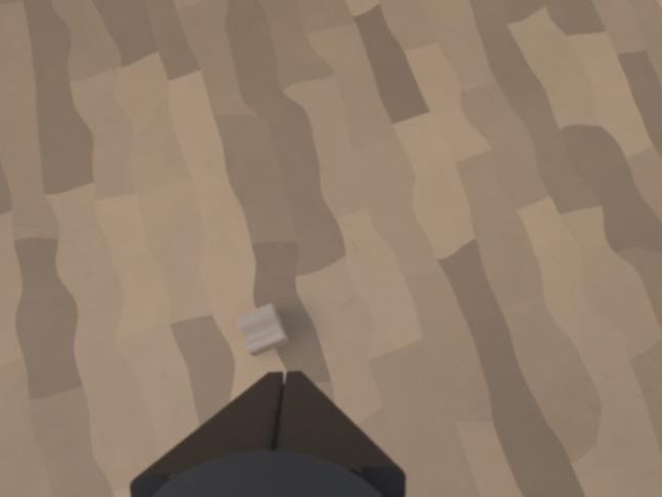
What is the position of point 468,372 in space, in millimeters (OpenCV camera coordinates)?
(64, 58, 246)

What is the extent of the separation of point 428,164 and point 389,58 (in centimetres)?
6.6

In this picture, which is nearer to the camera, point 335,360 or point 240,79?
point 335,360

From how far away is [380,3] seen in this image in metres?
0.302

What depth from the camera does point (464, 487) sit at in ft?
0.764

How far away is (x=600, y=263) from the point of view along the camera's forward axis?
0.260m

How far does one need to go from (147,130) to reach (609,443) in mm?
273

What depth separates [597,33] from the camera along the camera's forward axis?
0.297 metres

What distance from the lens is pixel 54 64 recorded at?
0.292 metres

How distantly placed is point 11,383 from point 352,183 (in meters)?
0.187

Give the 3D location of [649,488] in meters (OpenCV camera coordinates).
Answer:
(0.141, 0.106, 0.233)

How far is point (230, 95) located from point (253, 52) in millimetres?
30

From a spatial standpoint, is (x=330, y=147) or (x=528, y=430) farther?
(x=330, y=147)

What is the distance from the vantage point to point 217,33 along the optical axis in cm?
29.7

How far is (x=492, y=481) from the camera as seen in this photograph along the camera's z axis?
0.233 m

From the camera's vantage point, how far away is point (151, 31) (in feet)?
0.975
